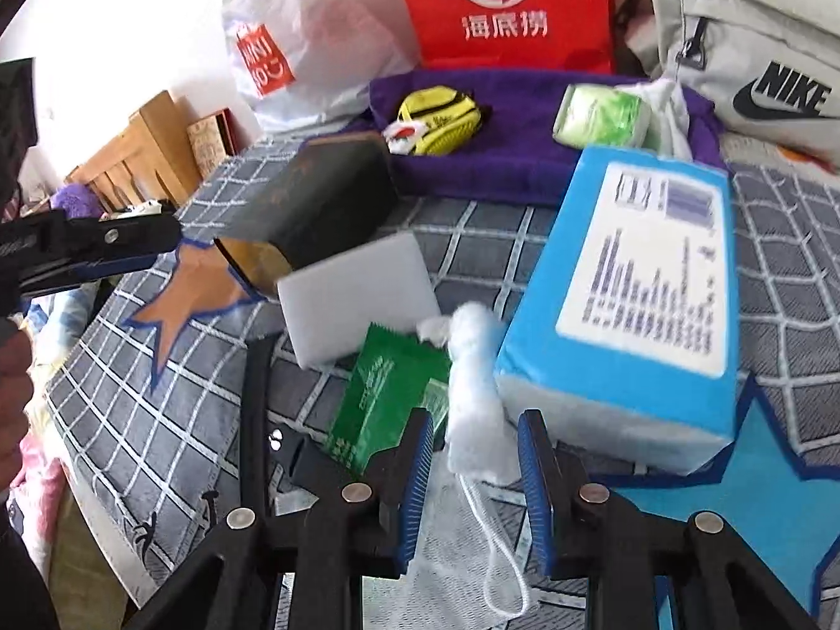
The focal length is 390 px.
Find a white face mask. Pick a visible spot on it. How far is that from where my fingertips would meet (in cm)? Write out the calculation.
Where the fingertips would meet: pixel (478, 428), depth ≈ 12.9 cm
White face mask: pixel (475, 397), depth ≈ 14.3 cm
Forward = object depth − fingertip depth = 14.3 − 12.9 = 1.4 cm
Right of the fingertips ≈ -0.1 cm
Down from the fingertips ≈ -0.8 cm
Straight-line distance = √(forward² + right² + down²) = √(1.4² + (-0.1)² + (-0.8)²) = 1.6 cm
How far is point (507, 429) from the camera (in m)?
0.142
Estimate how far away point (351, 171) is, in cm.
23.0
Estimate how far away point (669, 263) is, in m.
0.142
